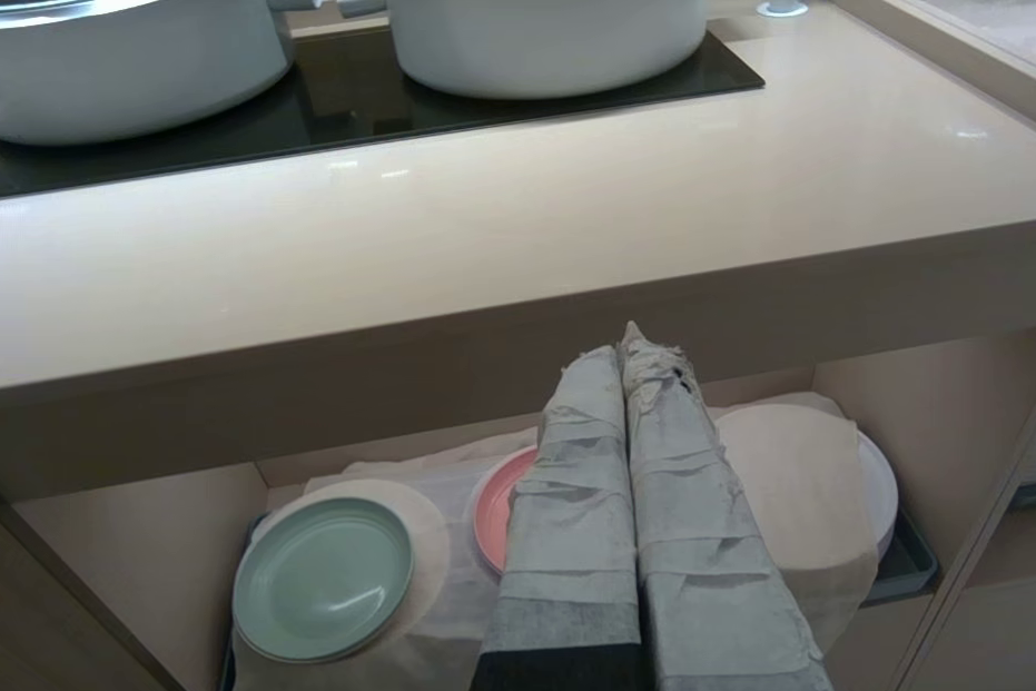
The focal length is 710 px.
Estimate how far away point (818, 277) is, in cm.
44.2
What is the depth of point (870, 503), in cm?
79.8
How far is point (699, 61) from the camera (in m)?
0.685
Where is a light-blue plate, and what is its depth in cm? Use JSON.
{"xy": [324, 571], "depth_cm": 77.2}
